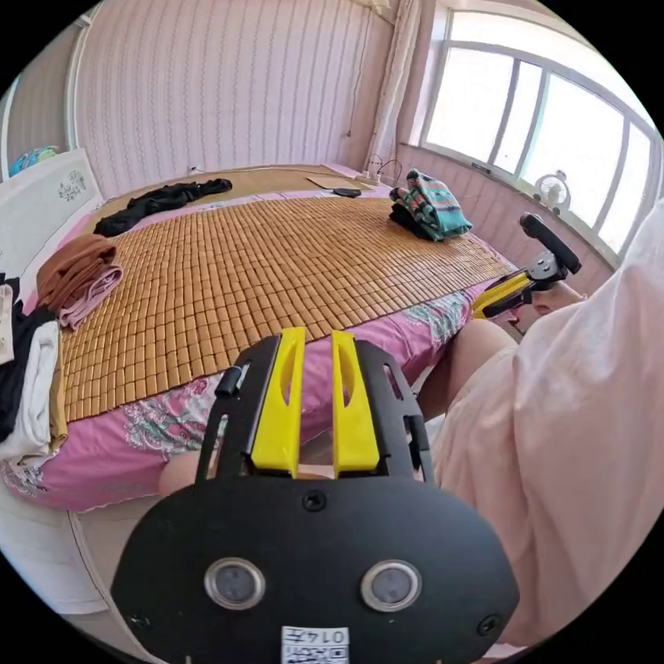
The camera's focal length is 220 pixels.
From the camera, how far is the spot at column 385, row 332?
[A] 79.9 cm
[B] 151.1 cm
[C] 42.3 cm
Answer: C
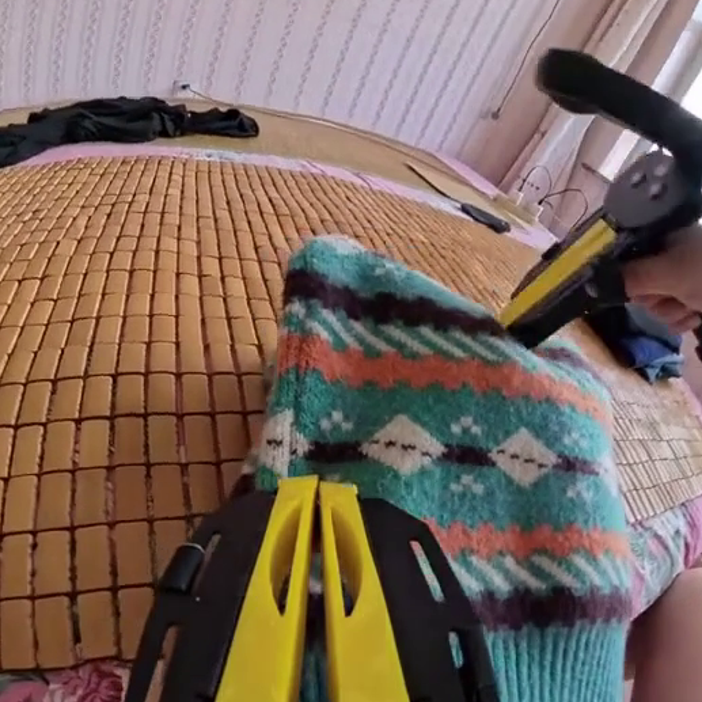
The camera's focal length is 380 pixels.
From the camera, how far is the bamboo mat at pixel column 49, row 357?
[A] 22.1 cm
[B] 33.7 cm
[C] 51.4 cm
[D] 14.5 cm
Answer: A
